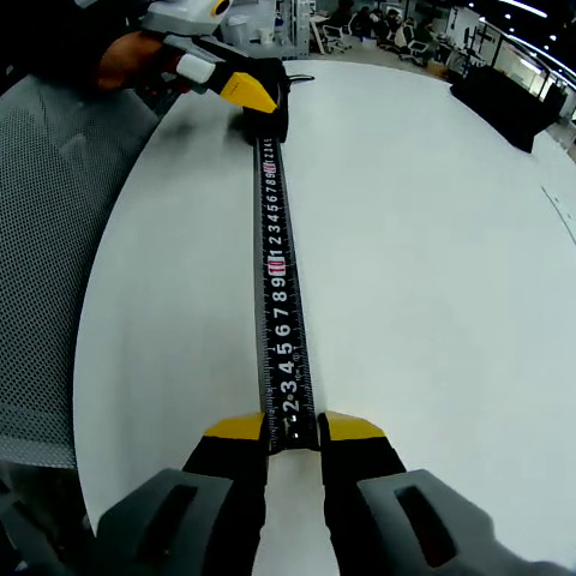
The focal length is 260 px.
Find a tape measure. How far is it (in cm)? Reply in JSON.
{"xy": [283, 359], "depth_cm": 12.8}
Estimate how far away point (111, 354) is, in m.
0.143
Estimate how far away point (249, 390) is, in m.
0.134
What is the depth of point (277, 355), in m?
0.129
